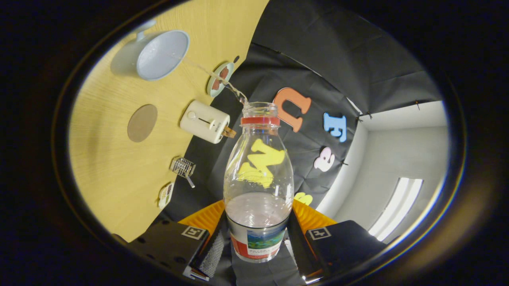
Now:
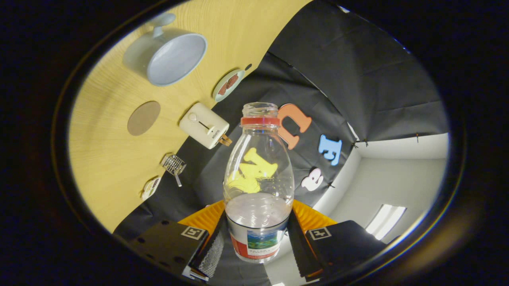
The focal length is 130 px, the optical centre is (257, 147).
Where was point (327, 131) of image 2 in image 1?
[329, 108]
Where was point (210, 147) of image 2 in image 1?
[215, 141]
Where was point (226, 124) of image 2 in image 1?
[227, 116]
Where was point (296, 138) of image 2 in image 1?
[300, 120]
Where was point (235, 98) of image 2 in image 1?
[230, 90]
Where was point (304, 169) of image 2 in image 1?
[314, 150]
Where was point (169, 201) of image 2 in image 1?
[187, 206]
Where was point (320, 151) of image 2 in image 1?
[326, 129]
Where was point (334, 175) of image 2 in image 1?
[345, 152]
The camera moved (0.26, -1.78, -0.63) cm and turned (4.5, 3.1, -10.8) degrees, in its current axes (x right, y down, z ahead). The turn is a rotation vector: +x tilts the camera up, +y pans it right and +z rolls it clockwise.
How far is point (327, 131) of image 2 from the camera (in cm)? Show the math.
Match in image 1: (329, 108)
Lens distortion: too large to triangulate
Depth by eye ≈ 108.9 cm
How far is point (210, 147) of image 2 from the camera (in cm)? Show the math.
Match in image 1: (215, 141)
Lens distortion: small
Corrected for the turn = (215, 141) rotated by (-4.5, -3.1, 10.8) degrees = (208, 143)
Shift in y = 143 − 147 = -4 px, too small to triangulate
Depth by eye ≈ 43.5 cm
